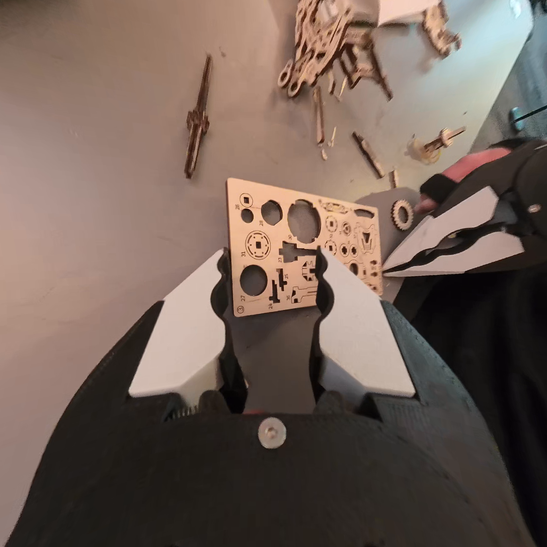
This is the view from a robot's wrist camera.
Input: The point at (114, 124) is it farther from camera than the point at (455, 308)?
A) No B) Yes
Output: A) No
Input: The wooden model at (334, 50) is it farther from camera than the point at (96, 222)?
A) Yes B) No
Output: A) Yes
Input: The point at (107, 512) is it farther from camera than the point at (175, 255)?
A) No B) Yes
Output: A) No
Input: What depth would a depth sensor at the camera report for the point at (190, 242)?
A) 15.6 cm B) 7.6 cm C) 31.8 cm
Output: A) 15.6 cm
Input: Tell me how far into the scene the point at (243, 279) sits, measured from the camera.
A) 17.0 cm B) 30.2 cm
Output: A) 17.0 cm
Input: How far off is the point at (243, 279) from the wooden model at (334, 50)?
A) 37.2 cm B) 17.9 cm
Output: B) 17.9 cm
